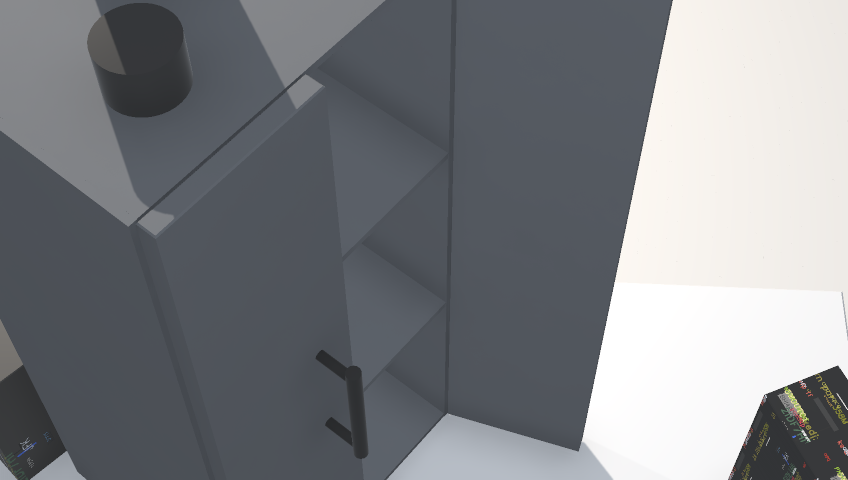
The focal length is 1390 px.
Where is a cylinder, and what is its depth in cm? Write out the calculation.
Pixel: (140, 59)
Endpoints: (95, 73), (186, 47)
Span in pixels = √((186 - 95)² + (73 - 47)²) = 95 px
Real span ≈ 4.6 cm
Distance = focal length × real span / span in pixels = 1390 × 4.6 / 95 = 67.3 cm
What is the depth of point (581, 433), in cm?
121.9
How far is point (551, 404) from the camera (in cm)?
119.3
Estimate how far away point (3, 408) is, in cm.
113.8
